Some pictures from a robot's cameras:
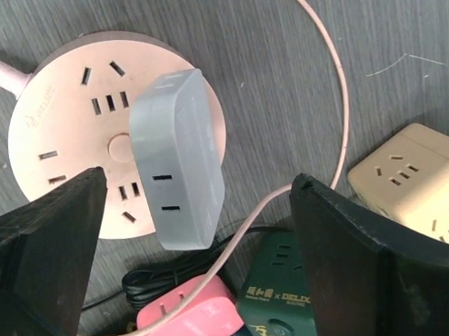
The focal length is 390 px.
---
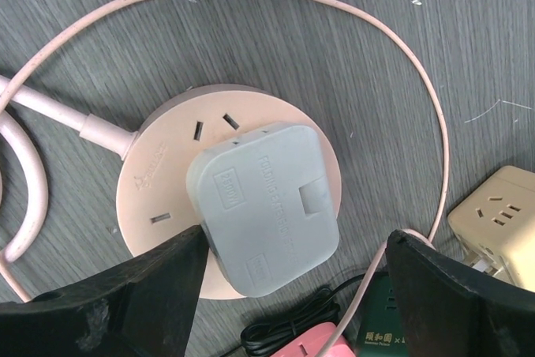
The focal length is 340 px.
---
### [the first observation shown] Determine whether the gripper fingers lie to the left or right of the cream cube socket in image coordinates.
left

